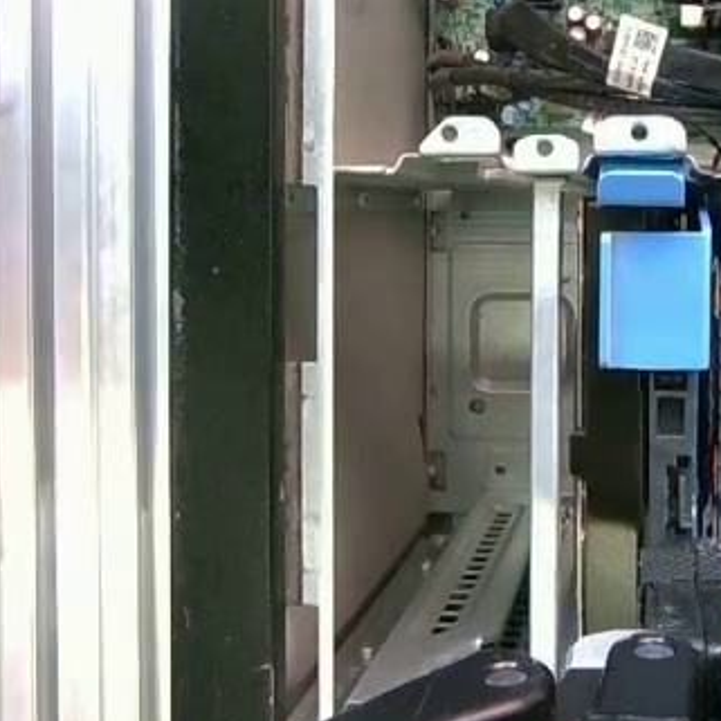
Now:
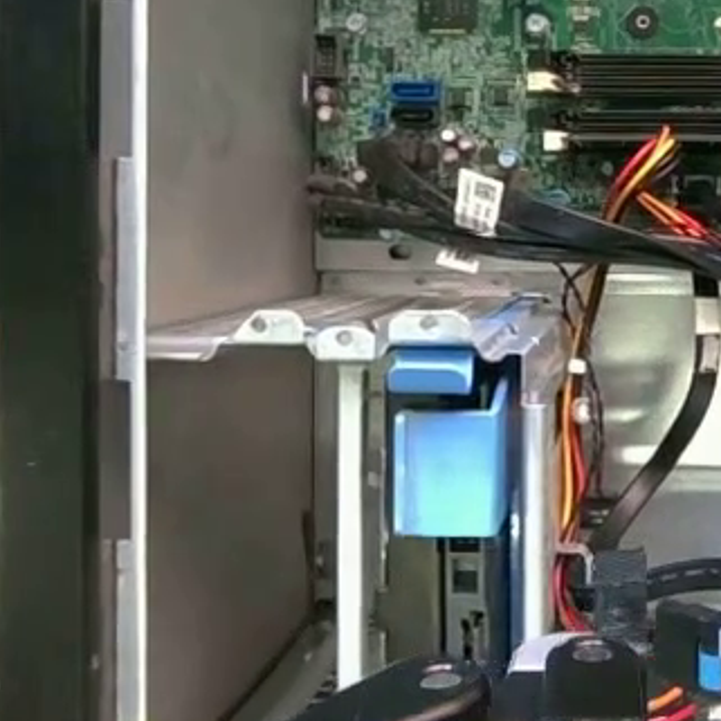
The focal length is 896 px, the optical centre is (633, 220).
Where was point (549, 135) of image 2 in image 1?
[686, 10]
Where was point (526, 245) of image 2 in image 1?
[680, 107]
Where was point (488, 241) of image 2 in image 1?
[639, 104]
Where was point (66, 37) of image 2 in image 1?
out of view
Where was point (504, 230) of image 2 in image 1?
[661, 87]
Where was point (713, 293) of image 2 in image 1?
out of view
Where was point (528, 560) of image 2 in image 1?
out of view
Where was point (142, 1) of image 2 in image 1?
out of view
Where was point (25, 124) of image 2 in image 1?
out of view
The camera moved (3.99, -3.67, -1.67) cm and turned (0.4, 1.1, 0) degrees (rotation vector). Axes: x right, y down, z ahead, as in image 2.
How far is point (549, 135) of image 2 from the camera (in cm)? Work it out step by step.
Same point in image 1: (686, 10)
Lens distortion: small
Without the rotation = (686, 10) rotated by (-0.4, -1.1, 0) degrees = (669, 17)
Parallax in x = 669 - 549 = 120 px
Pixels from centre = 669 - 633 = 36 px
Depth = (focal length · move right - pixels from centre · move ahead) / parallax = (896 · 3.99 - 36 · (-1.67)) / 120 = (3575.04 - (-60.12)) / 120 = 3635.16 / 120 = 30.3 cm
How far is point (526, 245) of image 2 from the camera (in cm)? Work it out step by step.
Same point in image 1: (680, 107)
Lens distortion: small
Without the rotation = (680, 107) rotated by (-0.4, -1.1, 0) degrees = (663, 113)
Parallax in x = 663 - 526 = 137 px
Pixels from centre = 663 - 633 = 30 px
Depth = (focal length · move right - pixels from centre · move ahead) / parallax = (896 · 3.99 - 30 · (-1.67)) / 137 = (3575.04 - (-50.1)) / 137 = 3625.14 / 137 = 26.5 cm
